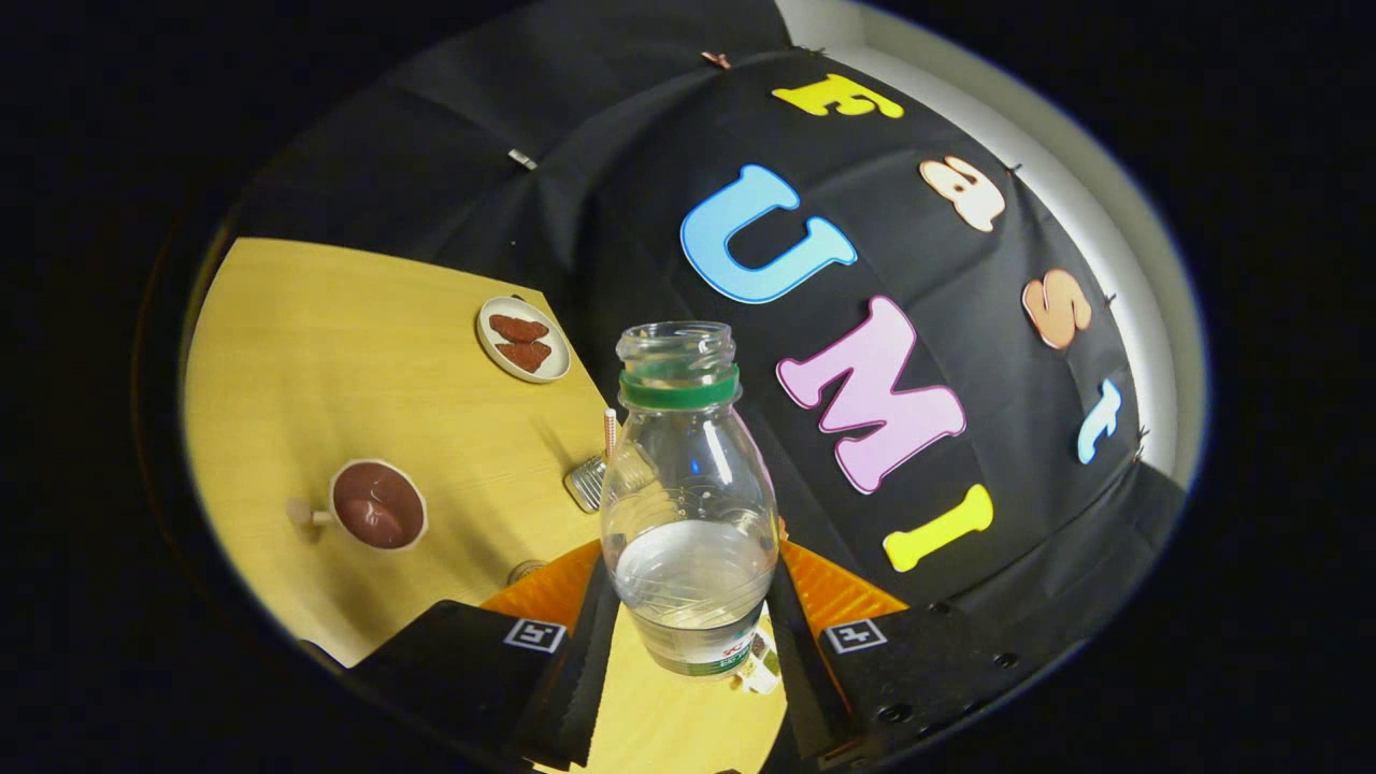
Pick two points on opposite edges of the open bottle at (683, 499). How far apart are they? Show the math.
True span ≈ 5.2 cm
Endpoints: (600, 499), (774, 499)
Apparent span = 774 - 600 = 174 px
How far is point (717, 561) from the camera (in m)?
0.092
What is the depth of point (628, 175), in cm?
68.7
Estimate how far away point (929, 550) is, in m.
0.618
